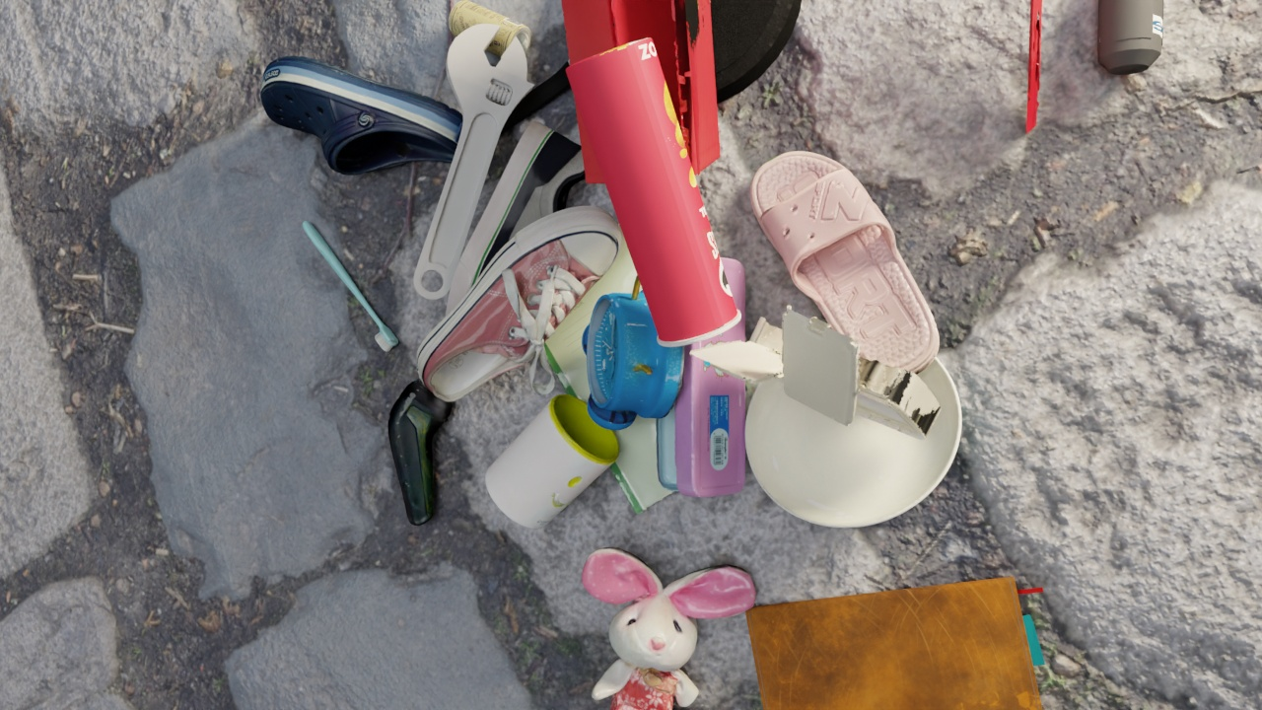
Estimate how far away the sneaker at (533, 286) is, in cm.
83.9
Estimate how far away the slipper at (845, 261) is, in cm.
77.4
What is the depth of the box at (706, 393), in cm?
81.8
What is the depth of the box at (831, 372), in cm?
69.0
